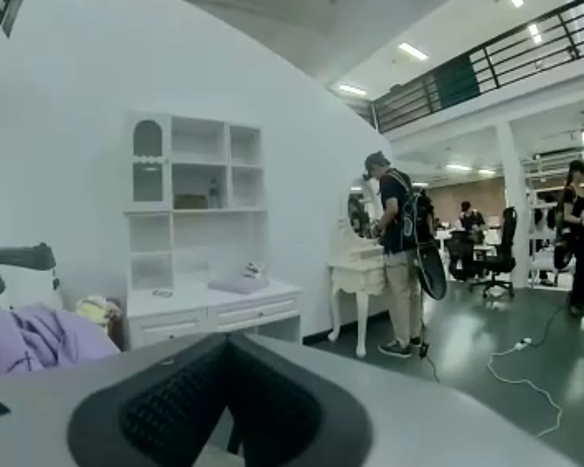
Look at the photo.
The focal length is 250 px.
Q: Which one's further back, point [241, 114] or point [160, 88]?
A: point [241, 114]
Q: So which is further, point [325, 60] or point [253, 167]?
A: point [325, 60]
Q: How much distance separates the camera from point [289, 167] in m? Roughly is fine.
A: 2.2 metres
Q: What's the spatial distance between point [261, 63] and point [253, 167] in m? Roughly is fine.
A: 1.2 metres
Q: Estimate the distance that separates point [289, 167] and point [160, 88]. (in m) Roughly is fine.
A: 1.3 metres
Q: How far off is point [304, 253] from whoever took this picture in m? Roughly is fine.
A: 2.3 metres
Q: Guess how far point [261, 63] is from the lens. (in m) Roughly is fine.
A: 2.1 metres
